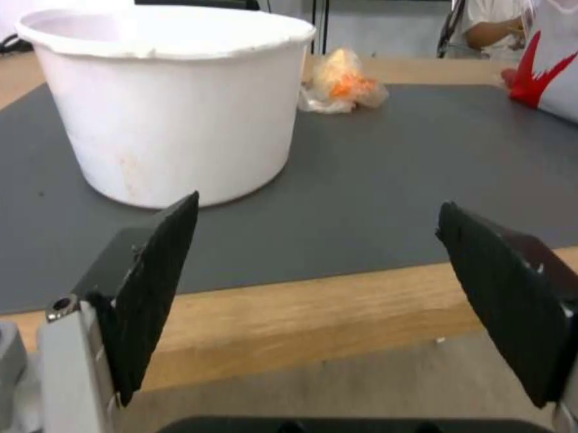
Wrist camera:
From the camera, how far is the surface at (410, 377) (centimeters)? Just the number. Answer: 114.1
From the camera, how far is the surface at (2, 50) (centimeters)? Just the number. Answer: 57.7
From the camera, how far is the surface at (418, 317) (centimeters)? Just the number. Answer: 19.0
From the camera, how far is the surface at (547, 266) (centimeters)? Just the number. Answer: 8.7
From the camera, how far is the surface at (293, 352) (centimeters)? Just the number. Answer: 17.7
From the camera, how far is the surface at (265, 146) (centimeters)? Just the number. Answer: 26.5
